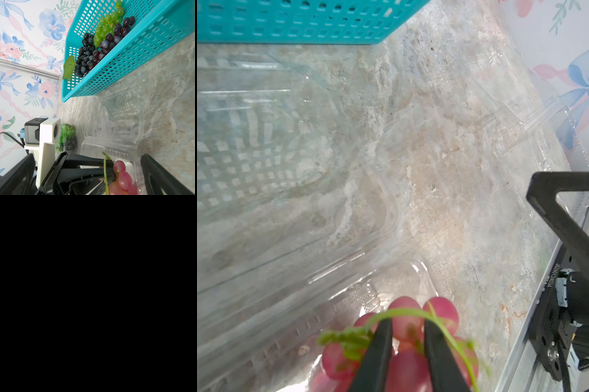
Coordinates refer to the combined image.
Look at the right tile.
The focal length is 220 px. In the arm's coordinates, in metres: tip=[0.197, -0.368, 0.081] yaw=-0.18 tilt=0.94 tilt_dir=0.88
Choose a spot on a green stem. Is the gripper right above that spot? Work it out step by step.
Green stem: at (405, 310)
Spot straight below the gripper: (409, 324)
Gap right in the image ~ -0.001 m
Gap up in the image ~ 0.005 m
Image right, in the arm's axes = (cos(yaw), sin(yaw)) = (cos(-0.18), sin(-0.18)) = (0.984, -0.179)
Image up, in the arm's axes = (-sin(yaw), cos(yaw)) = (0.179, 0.984)
Move = gap right * image right + gap up * image up = -0.001 * (0.984, -0.179) + 0.005 * (0.179, 0.984) = (0.000, 0.005) m
Goal = tip + move = (0.197, -0.368) + (0.000, 0.005) = (0.197, -0.363) m
Length of the move = sqrt(0.000**2 + 0.005**2) = 0.005 m
Lined up (within 0.02 m)? 0.005 < 0.02, so yes
